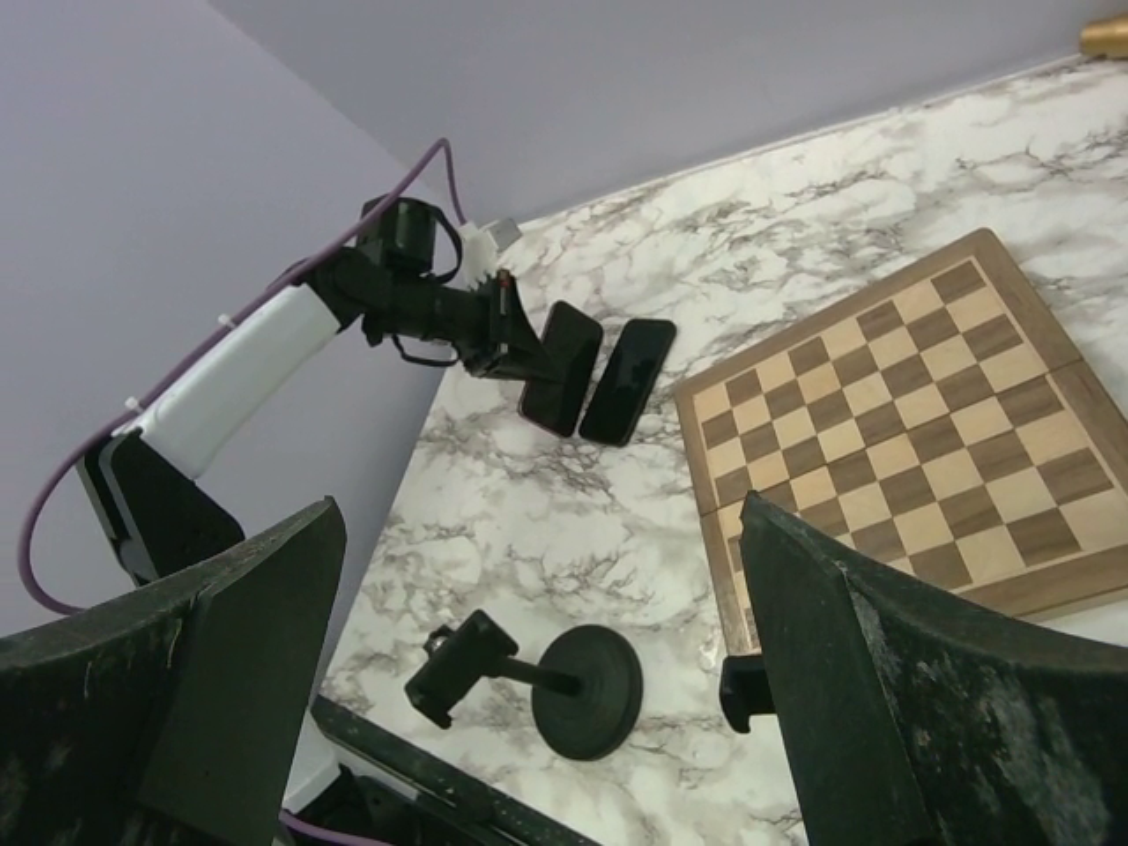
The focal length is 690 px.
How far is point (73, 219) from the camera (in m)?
0.704
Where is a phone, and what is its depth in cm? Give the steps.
Location: (624, 386)
Edge pixels: (600, 443), (655, 319)
Apparent size = √((655 − 600)² + (443 − 319)²) = 136 px
Real size ≈ 14.8 cm
Distance from the camera = focal length × real size ÷ apparent size = 690 × 14.8 ÷ 136 = 75.1 cm
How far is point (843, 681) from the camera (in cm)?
9.2
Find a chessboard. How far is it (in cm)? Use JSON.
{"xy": [926, 418], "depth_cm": 49.5}
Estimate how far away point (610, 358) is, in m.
0.767
